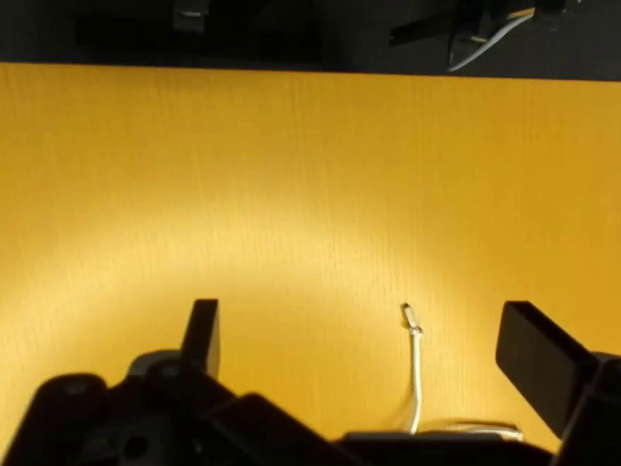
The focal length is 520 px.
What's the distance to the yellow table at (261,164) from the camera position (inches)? 16.8 inches
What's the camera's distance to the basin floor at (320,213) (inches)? I can't spot any basin floor.
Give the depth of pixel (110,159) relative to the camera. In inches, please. 15.4 inches
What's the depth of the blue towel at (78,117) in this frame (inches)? I can't find the blue towel in this picture.
